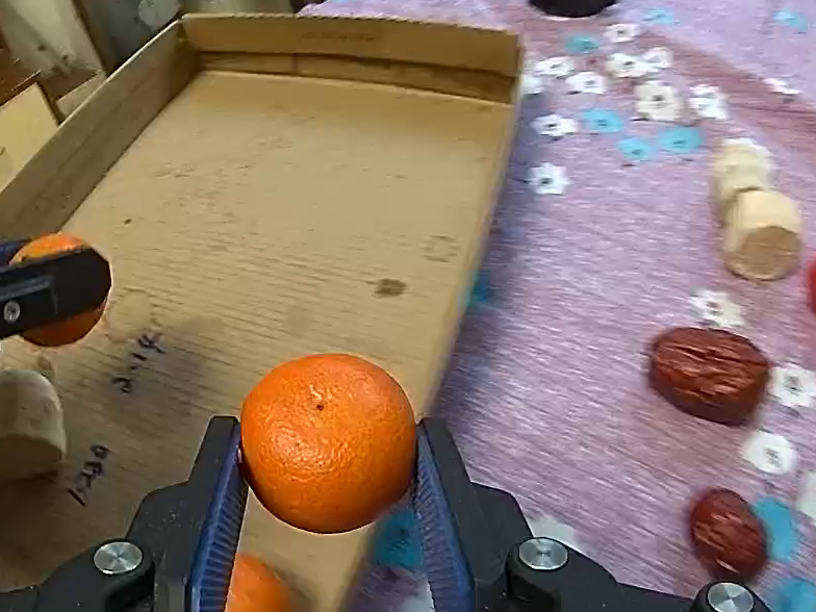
The true width of the small orange at pixel <327, 425> is 3.0 centimeters.
Measured point to point, the shallow cardboard tray at pixel <281, 189> and the small orange at pixel <327, 425> are 19.4 centimeters apart.
Checking the small orange at pixel <327, 425> against the shallow cardboard tray at pixel <281, 189>, the one with less depth is the small orange.
